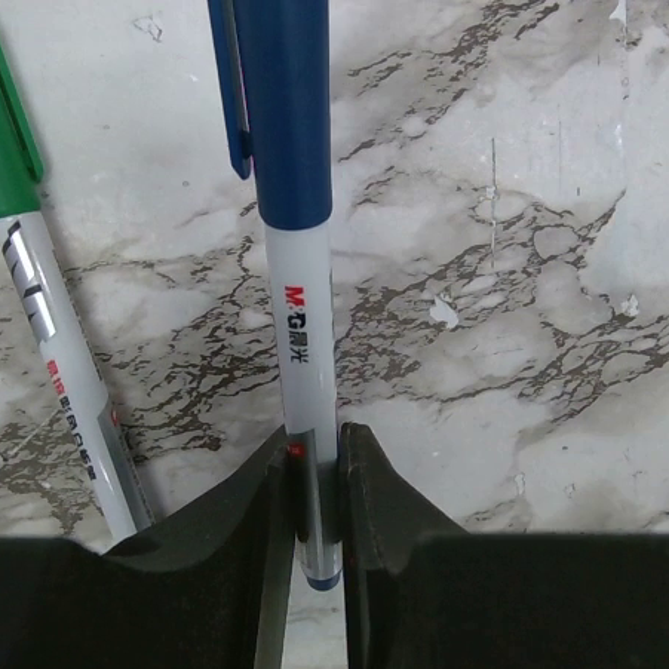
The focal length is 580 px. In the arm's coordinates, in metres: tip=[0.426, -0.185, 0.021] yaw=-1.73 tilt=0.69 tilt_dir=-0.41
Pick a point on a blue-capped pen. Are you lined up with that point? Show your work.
Blue-capped pen: pixel (272, 43)
Going straight down, the gripper lands at: (320, 435)
Offset right in the image ≈ -0.016 m
Offset up in the image ≈ 0.072 m
Image right, in the arm's axes = (cos(yaw), sin(yaw)) = (cos(-1.73), sin(-1.73)) = (-0.159, -0.987)
Image up, in the arm's axes = (-sin(yaw), cos(yaw)) = (0.987, -0.159)
Move = offset right × image right + offset up × image up = -0.016 × (-0.159, -0.987) + 0.072 × (0.987, -0.159) = (0.074, 0.004) m
New position = tip + move = (0.426, -0.185) + (0.074, 0.004) = (0.500, -0.181) m
Distance to move = √(0.074² + 0.004²) = 0.074 m
Lined up (within 0.02 m)? 0.074 ≥ 0.02, so no
